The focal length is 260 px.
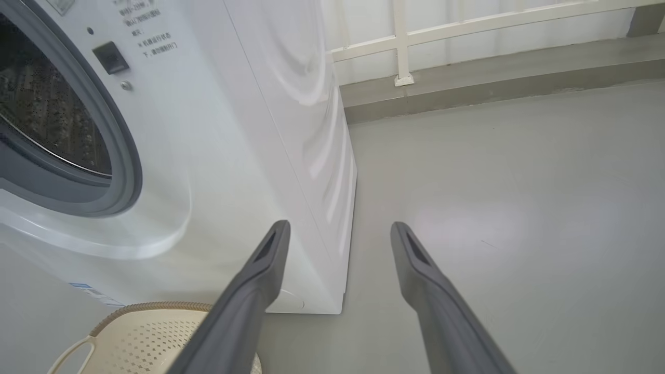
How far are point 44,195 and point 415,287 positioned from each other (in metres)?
0.491

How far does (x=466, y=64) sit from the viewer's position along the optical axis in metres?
0.952

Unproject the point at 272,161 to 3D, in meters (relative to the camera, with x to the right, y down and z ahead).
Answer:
(-0.055, -0.023, 0.238)

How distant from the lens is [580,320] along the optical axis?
0.345 metres

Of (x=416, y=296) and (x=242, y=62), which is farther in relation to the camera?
(x=242, y=62)

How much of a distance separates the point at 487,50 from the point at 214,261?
1.106 metres

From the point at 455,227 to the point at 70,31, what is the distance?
1.968 ft

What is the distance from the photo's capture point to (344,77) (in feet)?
3.260

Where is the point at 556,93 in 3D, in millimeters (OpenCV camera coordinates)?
(747, -309, 820)

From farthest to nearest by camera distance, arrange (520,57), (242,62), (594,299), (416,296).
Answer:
(520,57), (594,299), (242,62), (416,296)

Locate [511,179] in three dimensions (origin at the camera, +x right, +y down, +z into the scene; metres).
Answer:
(0.416, -0.015, 0.582)

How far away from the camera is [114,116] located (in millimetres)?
231

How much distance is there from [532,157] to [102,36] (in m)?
0.799

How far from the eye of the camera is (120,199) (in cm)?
31.1

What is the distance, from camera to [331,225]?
0.405 m

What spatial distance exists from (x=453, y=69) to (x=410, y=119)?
26.7cm

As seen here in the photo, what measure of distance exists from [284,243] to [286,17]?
0.996ft

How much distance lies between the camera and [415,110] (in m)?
0.924

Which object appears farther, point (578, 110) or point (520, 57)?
point (520, 57)

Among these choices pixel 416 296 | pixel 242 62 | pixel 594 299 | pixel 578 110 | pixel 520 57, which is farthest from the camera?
pixel 520 57

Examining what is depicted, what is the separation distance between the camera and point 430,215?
563 millimetres

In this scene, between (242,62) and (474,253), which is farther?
(474,253)

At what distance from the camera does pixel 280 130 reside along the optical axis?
25.7 centimetres
